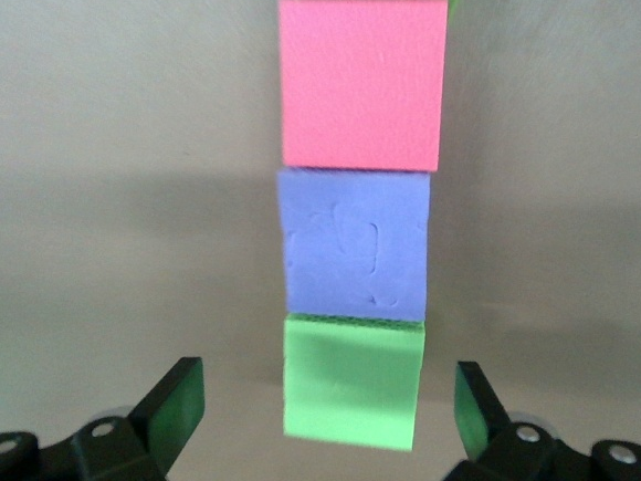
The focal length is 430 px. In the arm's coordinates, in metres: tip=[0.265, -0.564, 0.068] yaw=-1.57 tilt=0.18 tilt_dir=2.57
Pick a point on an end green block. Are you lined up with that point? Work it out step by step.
End green block: pixel (353, 383)
Where the gripper would land: (335, 362)
Offset right in the image ≈ 0.007 m
Offset up in the image ≈ -0.010 m
Image right, in the arm's axes = (cos(yaw), sin(yaw)) = (cos(-1.57), sin(-1.57)) = (0.001, -1.000)
Image up, in the arm's axes = (-sin(yaw), cos(yaw)) = (1.000, 0.001)
Move = offset right · image right + offset up · image up = 0.007 · (0.001, -1.000) + (-0.010) · (1.000, 0.001) = (-0.010, -0.007) m
New position = tip + move = (0.265, -0.564) + (-0.010, -0.007) = (0.255, -0.571) m
Length of the move = √((-0.010)² + (-0.007)²) = 0.012 m
Lined up (within 0.02 m)? 0.012 < 0.02, so yes
